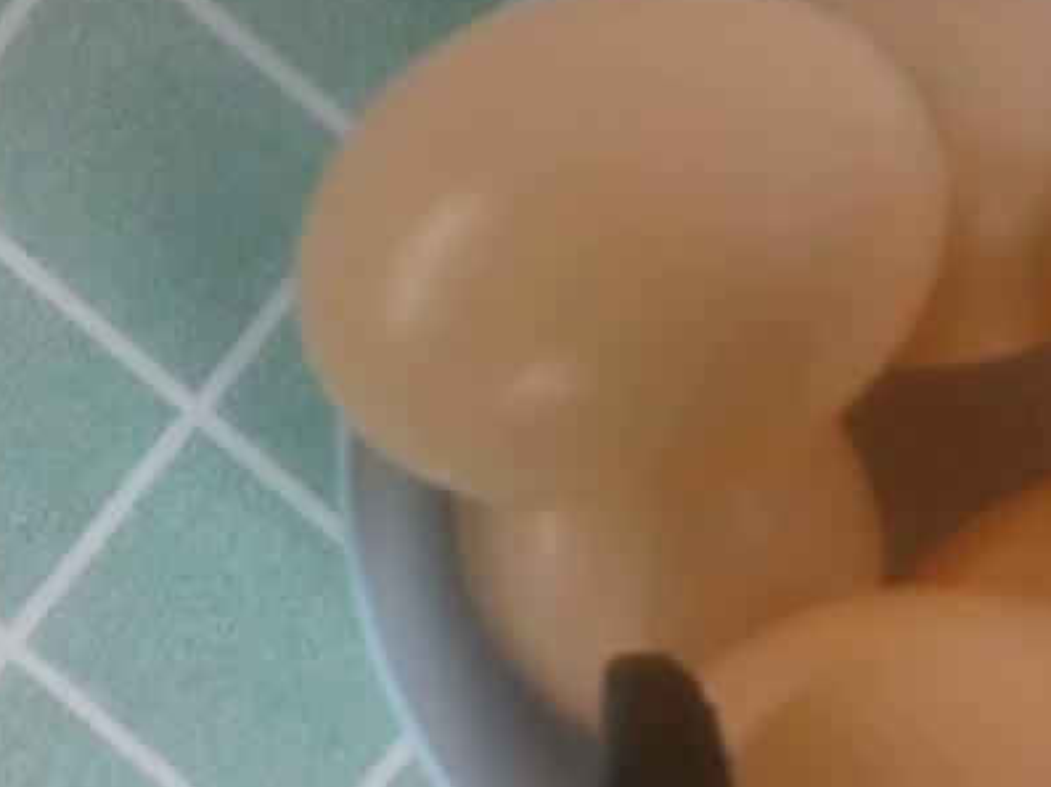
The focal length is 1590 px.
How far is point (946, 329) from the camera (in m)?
0.15
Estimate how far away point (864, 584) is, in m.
0.16
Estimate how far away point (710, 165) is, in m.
0.12
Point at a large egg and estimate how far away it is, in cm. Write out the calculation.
Pixel: (620, 247)
Endpoints: (299, 279), (943, 188)
Span in pixels = √((943 - 299)² + (279 - 188)²) = 650 px
Physical span ≈ 5.2 cm
Distance from the camera = focal length · physical span / span in pixels = 1590 · 5.2 / 650 = 12.7 cm
